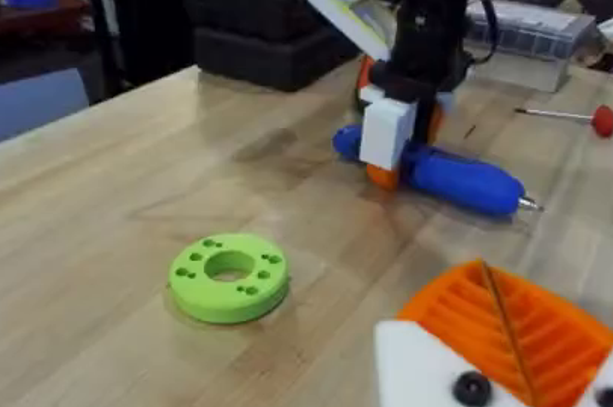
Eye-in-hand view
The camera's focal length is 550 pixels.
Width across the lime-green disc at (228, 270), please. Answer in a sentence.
The physical width of the lime-green disc at (228, 270) comes out to 8.6 cm.

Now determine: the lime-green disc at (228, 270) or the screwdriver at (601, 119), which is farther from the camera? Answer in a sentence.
Comparing the lime-green disc at (228, 270) with the screwdriver at (601, 119), the object at greater depth is the screwdriver.

